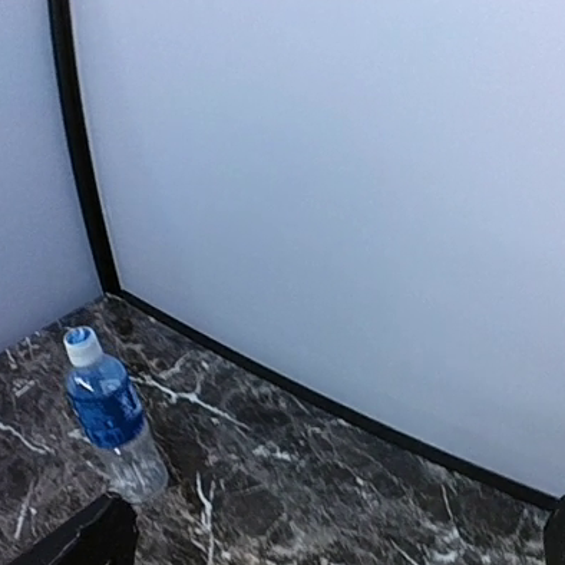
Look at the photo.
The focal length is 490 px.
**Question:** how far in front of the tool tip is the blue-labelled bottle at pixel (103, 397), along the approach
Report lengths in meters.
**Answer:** 0.25 m.

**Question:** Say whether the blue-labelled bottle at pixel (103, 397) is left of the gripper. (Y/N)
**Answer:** Y.

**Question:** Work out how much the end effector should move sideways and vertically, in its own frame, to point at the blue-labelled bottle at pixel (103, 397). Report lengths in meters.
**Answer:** Left: 0.21 m / down: 0.18 m.

